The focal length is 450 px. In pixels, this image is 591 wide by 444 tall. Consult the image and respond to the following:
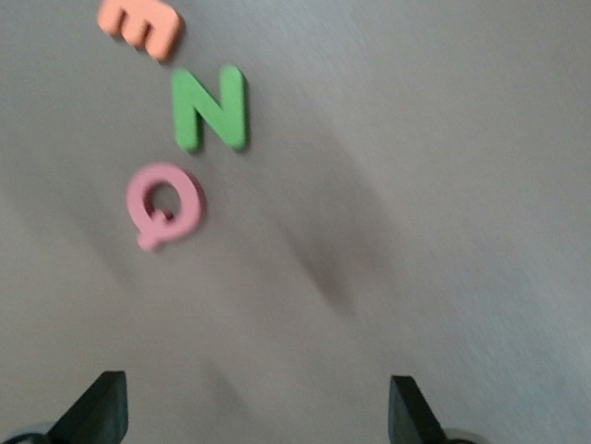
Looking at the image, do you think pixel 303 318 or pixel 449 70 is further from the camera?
pixel 303 318

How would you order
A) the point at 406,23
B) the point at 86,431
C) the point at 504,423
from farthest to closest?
the point at 504,423, the point at 406,23, the point at 86,431

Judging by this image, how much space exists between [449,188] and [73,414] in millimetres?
154

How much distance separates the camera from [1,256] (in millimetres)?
213

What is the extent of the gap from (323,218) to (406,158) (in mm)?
42

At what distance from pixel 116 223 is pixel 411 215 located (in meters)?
0.13

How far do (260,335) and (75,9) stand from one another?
0.16 m

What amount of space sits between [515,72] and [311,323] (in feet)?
0.43

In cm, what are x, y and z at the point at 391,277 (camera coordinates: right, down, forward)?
(4.1, 2.4, 19.2)

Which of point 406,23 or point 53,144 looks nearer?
point 406,23

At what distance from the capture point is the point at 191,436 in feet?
0.71

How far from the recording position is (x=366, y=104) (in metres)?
0.18

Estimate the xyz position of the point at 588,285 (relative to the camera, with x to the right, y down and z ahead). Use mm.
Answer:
(119, 26, 182)

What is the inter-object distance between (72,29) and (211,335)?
14.8 cm

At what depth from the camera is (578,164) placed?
175mm

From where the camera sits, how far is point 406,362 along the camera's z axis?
197 mm

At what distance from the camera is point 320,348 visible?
201 millimetres

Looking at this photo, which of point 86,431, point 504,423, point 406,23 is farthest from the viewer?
point 504,423

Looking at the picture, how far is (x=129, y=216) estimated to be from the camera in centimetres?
20.1

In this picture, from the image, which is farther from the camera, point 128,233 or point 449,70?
point 128,233

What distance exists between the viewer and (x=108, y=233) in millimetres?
204

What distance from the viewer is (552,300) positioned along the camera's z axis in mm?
185

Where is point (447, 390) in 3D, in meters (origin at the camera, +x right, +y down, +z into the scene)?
(0.067, 0.074, 0.197)
